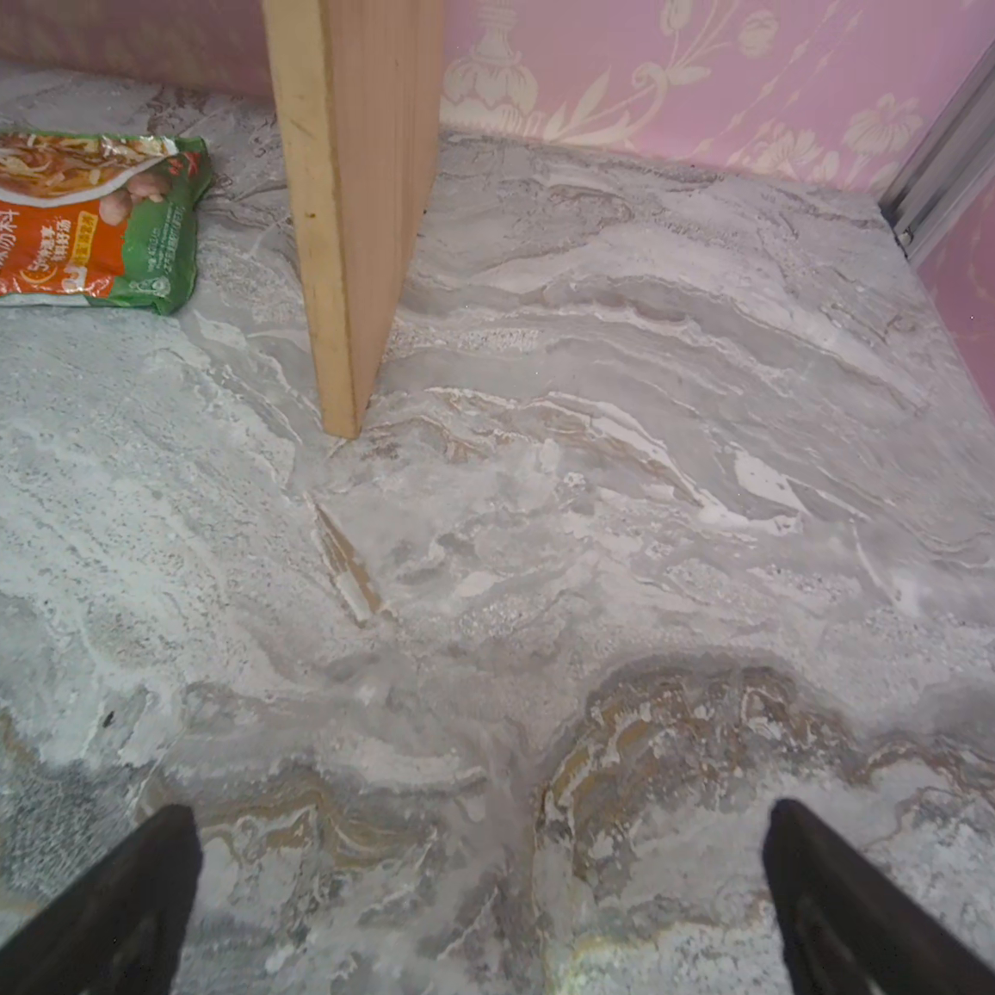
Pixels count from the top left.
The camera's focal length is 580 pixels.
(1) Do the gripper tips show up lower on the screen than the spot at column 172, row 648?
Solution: Yes.
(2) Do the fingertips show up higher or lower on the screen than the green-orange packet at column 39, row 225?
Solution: The fingertips are lower in the shot.
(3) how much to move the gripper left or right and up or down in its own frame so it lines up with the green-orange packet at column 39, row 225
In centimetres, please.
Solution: It's 20 centimetres left and 7 centimetres up.
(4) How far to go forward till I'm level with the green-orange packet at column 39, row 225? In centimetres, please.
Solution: It's 24 centimetres.
